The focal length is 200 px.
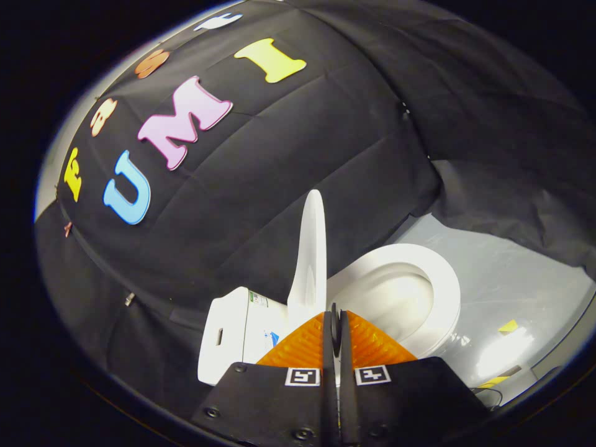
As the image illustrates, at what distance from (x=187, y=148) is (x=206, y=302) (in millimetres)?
974

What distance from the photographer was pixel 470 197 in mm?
710

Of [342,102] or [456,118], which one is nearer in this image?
[456,118]

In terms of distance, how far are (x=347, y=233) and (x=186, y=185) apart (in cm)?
79.7

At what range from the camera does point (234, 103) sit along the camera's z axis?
598 mm

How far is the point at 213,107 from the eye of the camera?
23.09 inches

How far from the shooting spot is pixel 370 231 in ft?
3.268

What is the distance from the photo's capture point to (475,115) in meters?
0.353

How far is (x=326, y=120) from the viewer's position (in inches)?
27.04

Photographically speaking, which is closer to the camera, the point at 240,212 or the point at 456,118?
the point at 456,118

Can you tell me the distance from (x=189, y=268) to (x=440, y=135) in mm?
1384

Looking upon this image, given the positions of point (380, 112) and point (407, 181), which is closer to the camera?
point (380, 112)

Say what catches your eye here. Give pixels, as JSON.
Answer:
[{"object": "white tank", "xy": [238, 331]}, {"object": "open bowl", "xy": [393, 298]}, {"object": "grey floor", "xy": [509, 279]}, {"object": "dark cable", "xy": [487, 395]}, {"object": "white seat ring", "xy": [437, 298]}, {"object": "white toilet lid", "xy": [311, 254]}]

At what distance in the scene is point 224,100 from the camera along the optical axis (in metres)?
0.581

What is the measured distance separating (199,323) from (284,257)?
89.9 centimetres

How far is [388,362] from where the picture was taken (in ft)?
0.225

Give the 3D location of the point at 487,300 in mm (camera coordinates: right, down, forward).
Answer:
(687, 339, 428)

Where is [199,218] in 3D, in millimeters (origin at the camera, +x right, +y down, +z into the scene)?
(-434, -27, 798)
